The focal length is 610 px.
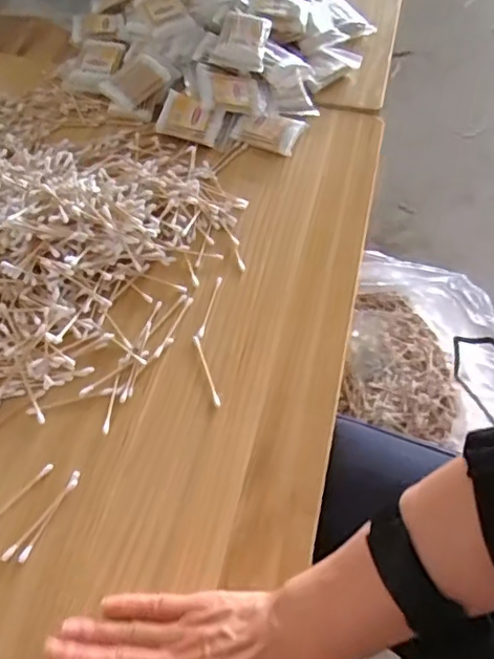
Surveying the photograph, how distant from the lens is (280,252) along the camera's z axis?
2.157ft

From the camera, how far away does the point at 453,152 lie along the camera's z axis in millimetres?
1565

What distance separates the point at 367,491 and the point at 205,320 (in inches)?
8.21

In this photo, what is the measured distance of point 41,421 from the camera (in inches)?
20.65

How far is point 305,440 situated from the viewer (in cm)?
54.7

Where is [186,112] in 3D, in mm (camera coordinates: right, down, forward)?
(-76, -273, 746)

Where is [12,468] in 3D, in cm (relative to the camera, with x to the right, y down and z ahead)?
(-19.2, 11.2, 50.1)

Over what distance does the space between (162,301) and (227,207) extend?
0.152m

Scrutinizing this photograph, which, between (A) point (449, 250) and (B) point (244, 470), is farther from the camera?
(A) point (449, 250)

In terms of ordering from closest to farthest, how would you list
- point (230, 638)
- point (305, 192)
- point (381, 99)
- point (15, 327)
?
point (230, 638)
point (15, 327)
point (305, 192)
point (381, 99)

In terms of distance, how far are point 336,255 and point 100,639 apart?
1.417ft

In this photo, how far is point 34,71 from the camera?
83.7 centimetres

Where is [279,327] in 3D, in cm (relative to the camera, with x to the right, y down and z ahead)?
(3.1, -0.3, 61.3)

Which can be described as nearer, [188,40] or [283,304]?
[283,304]

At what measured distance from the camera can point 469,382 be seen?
3.403 feet

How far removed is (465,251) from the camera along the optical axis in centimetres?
146.6

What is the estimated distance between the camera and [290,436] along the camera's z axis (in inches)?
21.48

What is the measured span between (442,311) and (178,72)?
60.5 cm

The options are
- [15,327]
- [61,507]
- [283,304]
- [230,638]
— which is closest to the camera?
[230,638]

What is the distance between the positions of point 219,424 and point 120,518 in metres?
0.110

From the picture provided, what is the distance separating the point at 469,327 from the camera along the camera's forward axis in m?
1.037

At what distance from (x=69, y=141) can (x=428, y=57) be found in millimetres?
1309

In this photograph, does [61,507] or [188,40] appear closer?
[61,507]
